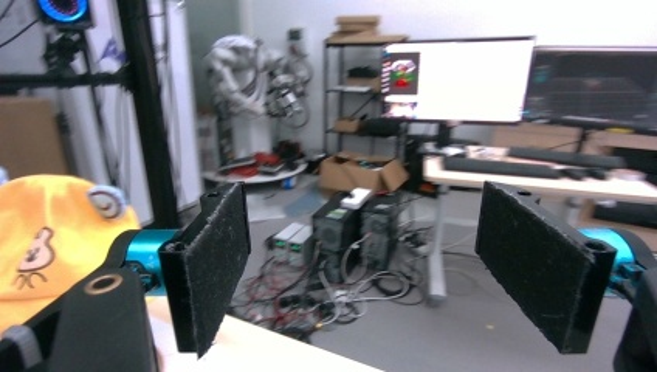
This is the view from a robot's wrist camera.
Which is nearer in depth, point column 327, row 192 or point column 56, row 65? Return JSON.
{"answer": "point column 56, row 65"}
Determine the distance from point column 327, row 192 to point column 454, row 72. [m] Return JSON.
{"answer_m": 1.64}
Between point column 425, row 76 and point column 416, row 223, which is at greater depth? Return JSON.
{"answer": "point column 416, row 223"}
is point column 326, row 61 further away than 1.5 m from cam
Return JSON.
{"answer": true}
